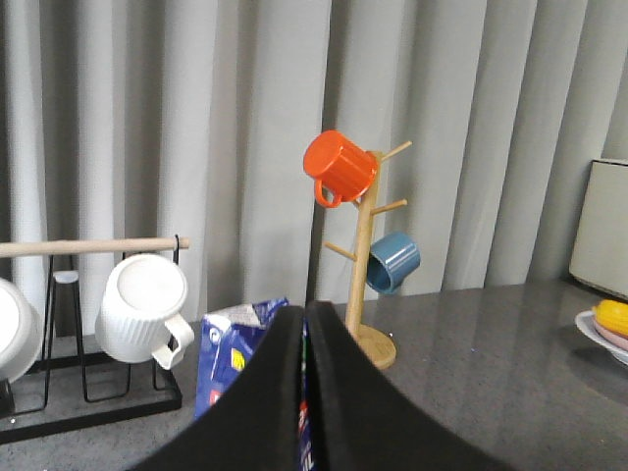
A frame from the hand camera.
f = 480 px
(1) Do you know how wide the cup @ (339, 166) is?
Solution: 8.8 centimetres
